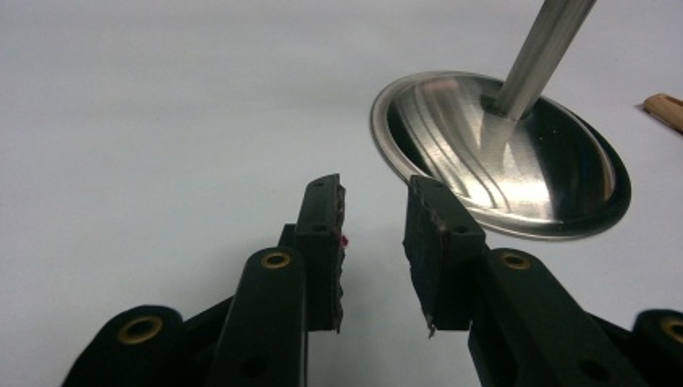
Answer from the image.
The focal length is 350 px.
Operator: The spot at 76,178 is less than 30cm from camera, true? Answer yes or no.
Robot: yes
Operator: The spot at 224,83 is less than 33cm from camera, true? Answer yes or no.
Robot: yes
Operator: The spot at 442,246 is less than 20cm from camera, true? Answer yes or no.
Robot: yes
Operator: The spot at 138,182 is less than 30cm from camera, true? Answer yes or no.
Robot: yes
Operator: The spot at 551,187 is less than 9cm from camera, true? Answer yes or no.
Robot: no
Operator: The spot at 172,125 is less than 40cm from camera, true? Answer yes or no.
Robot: yes
